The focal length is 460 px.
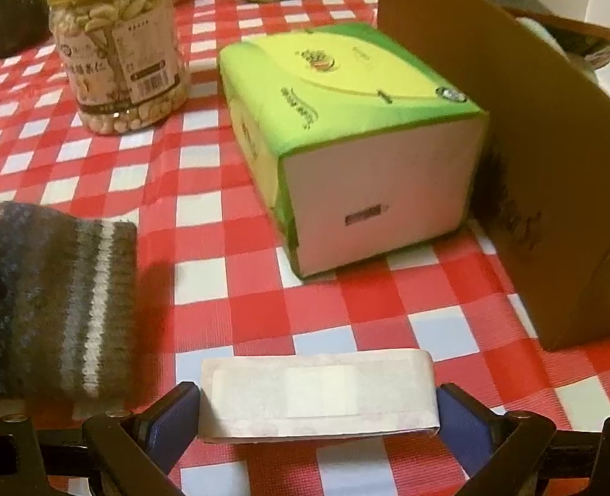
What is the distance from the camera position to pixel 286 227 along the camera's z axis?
0.666ft

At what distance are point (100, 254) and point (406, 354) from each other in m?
0.138

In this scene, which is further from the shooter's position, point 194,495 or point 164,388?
point 164,388

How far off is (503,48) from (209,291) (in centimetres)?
18.7

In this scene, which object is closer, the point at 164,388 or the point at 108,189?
the point at 164,388

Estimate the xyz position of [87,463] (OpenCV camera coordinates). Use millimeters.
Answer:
(-45, 43, 80)

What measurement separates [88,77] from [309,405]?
302 mm

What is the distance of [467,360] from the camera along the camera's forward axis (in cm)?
19.5

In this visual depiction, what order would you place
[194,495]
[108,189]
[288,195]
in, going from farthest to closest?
1. [108,189]
2. [288,195]
3. [194,495]

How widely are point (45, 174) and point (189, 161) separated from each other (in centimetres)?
12.2

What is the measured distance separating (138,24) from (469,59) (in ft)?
0.746

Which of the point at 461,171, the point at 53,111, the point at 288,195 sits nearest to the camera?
the point at 288,195

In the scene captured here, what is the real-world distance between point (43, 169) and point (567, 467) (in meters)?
0.373

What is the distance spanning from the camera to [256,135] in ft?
0.699

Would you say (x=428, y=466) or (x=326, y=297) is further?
(x=326, y=297)

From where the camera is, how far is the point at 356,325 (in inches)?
8.36

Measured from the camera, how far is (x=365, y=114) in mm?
182

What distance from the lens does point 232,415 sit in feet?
0.421

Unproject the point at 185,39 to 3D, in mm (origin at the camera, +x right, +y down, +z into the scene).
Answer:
(-134, -234, 475)

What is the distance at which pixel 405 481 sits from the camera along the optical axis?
15.9 centimetres

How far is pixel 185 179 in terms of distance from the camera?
0.292 metres

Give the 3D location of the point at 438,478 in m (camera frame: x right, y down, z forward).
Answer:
(0.051, 0.088, 0.159)

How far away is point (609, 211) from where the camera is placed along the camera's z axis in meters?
0.139
